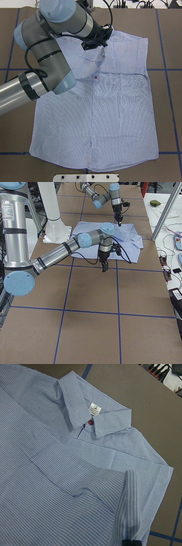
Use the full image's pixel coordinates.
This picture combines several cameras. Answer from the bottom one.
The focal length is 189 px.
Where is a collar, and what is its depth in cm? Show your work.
Position in the image: (93, 418)
Edges: (61, 391), (119, 430)
Span in the image = √((119 - 61)² + (430 - 391)²) = 70 px
Actual span ≈ 15.2 cm
Distance from the camera = focal length · actual span / span in the image = 189 · 15.2 / 70 = 41.0 cm
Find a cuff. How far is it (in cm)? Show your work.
Position in the image: (128, 509)
Edges: (117, 507), (140, 512)
Span in the image = √((140 - 117)² + (512 - 507)²) = 24 px
Actual span ≈ 2.2 cm
Distance from the camera = focal length · actual span / span in the image = 189 · 2.2 / 24 = 17.3 cm
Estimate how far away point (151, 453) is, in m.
0.509
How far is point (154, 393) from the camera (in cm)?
52.4
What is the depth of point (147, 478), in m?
0.497
